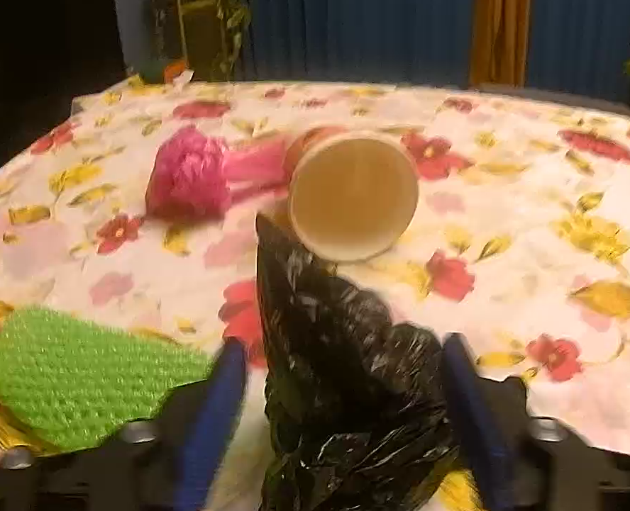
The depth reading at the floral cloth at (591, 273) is 219 mm.
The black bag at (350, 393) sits 107 mm from the camera.
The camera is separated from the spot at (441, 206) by 282 mm.
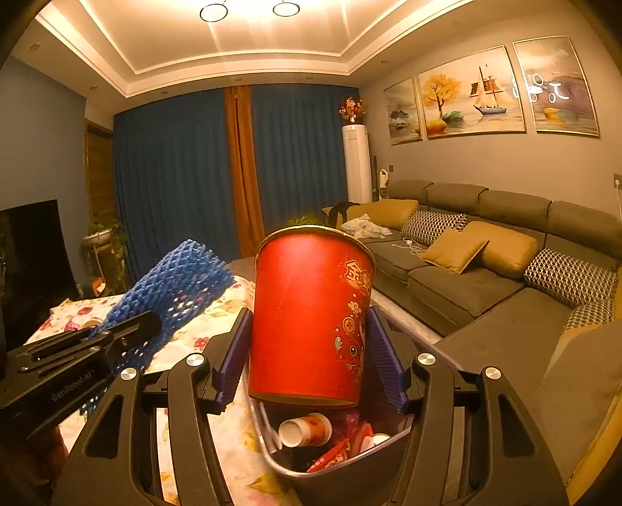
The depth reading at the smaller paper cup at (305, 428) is 323 mm.
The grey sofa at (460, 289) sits 1132 mm from the camera.
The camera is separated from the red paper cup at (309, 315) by 99 mm.
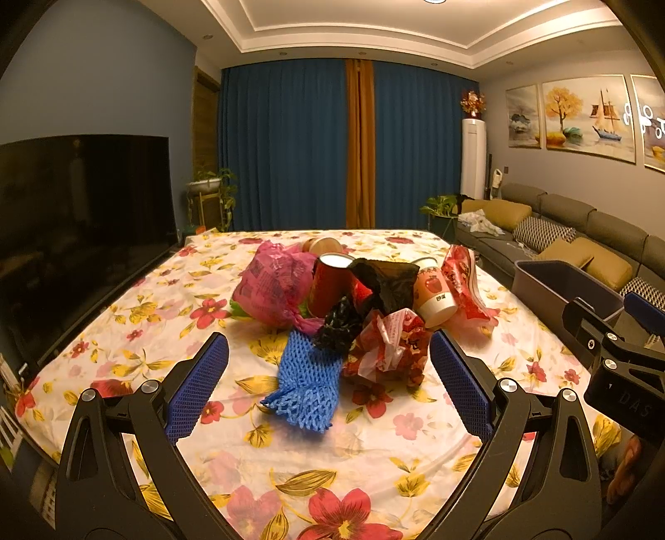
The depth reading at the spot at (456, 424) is 179 mm.
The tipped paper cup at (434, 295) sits 302 mm from the camera.
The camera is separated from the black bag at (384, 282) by 250 mm.
